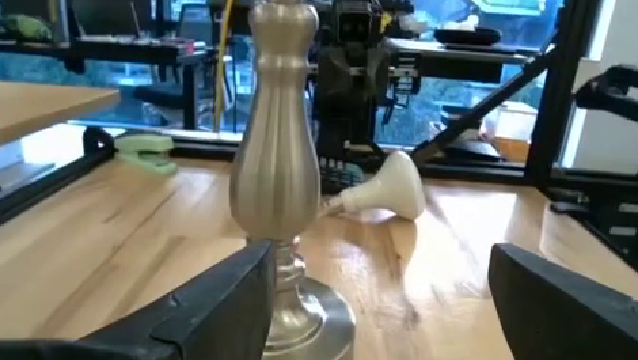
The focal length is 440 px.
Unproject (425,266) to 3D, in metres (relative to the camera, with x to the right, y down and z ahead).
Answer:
(0.121, 0.098, 0.493)

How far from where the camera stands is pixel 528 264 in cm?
8.5

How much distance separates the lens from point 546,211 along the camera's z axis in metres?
0.683

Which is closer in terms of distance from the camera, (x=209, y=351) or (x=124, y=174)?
(x=209, y=351)

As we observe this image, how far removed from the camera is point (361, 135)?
2.607 ft

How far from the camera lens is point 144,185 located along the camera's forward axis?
26.55 inches

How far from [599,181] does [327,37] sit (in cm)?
61.1

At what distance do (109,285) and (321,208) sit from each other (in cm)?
28.7

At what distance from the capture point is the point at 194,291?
0.077 metres

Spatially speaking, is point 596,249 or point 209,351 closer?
point 209,351

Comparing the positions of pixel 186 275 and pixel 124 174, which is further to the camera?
pixel 124 174

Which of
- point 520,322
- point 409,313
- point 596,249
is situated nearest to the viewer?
point 520,322

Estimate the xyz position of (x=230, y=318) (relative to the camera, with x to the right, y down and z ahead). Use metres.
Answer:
(-0.015, 0.024, 0.077)

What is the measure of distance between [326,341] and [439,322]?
0.430ft

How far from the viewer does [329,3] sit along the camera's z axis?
615 mm

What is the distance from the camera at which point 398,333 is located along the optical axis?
1.250 feet

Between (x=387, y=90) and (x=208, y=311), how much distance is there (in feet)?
1.812

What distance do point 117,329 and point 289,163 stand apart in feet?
0.682

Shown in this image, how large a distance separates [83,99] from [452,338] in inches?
32.39

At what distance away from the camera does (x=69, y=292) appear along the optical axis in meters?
0.406

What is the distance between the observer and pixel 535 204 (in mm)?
714

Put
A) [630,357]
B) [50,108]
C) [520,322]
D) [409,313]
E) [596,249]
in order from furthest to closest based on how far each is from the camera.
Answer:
[50,108] → [596,249] → [409,313] → [520,322] → [630,357]

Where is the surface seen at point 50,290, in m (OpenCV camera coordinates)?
(-0.247, 0.102, 0.409)
